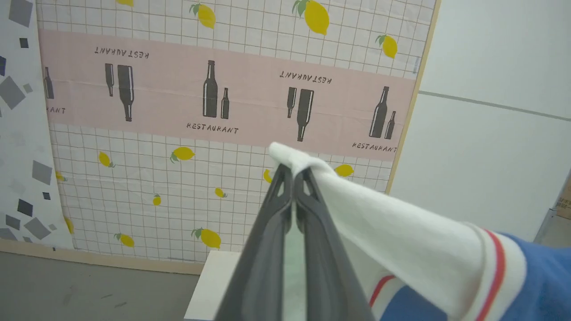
The camera sees the spot at (x=57, y=170) at a depth of 753mm.
The scene depth at the spot at (x=218, y=56) is 682mm.
As the crow flies, the spot at (x=218, y=56) to the spot at (x=205, y=298) is 790mm.
